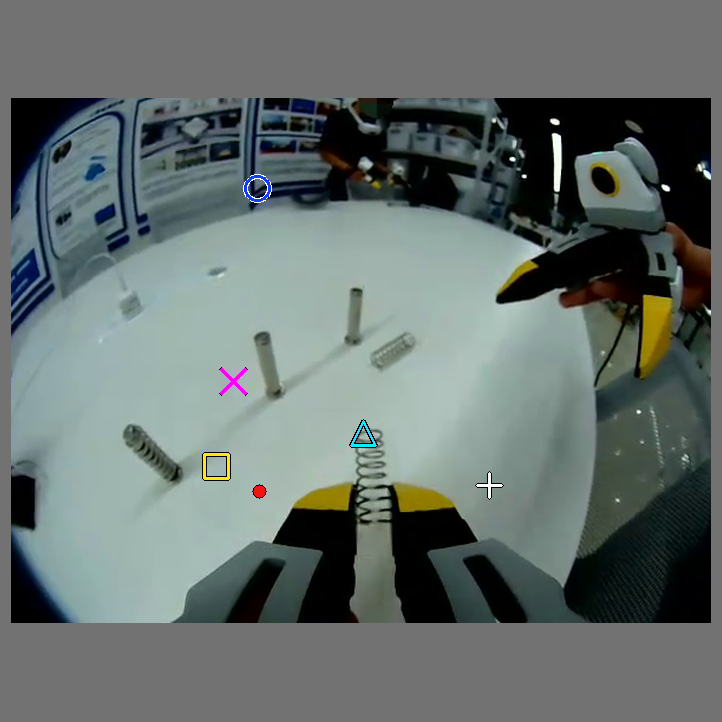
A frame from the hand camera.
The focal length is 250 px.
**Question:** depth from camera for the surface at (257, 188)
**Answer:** ~165.2 cm

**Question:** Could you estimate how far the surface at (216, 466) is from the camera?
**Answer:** ~14.3 cm

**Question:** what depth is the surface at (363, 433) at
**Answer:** ~17.6 cm

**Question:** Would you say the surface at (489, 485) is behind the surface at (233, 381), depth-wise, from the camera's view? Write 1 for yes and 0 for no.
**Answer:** 0

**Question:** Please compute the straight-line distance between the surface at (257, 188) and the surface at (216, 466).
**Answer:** ~231.7 cm

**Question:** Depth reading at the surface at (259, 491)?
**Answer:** ~13.6 cm

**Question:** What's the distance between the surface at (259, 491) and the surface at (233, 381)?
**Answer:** ~10.3 cm

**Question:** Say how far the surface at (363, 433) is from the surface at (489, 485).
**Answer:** ~10.3 cm

